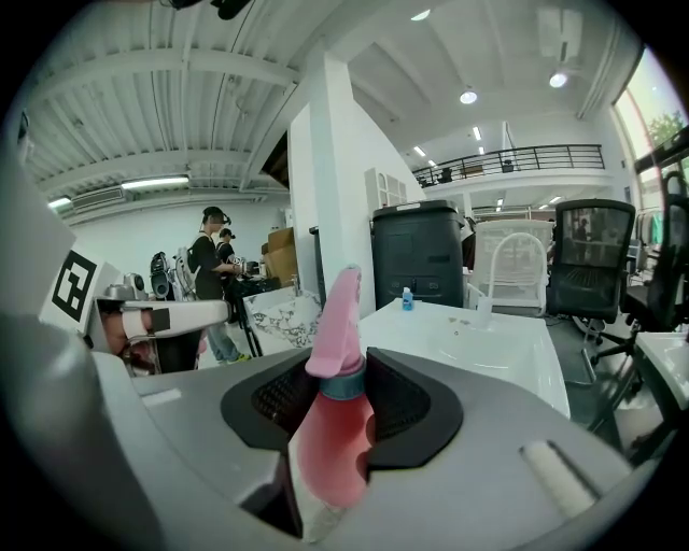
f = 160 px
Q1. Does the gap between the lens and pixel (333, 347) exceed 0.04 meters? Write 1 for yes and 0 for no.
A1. 1

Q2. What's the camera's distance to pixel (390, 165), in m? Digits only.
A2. 2.54

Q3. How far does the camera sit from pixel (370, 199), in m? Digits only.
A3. 2.19

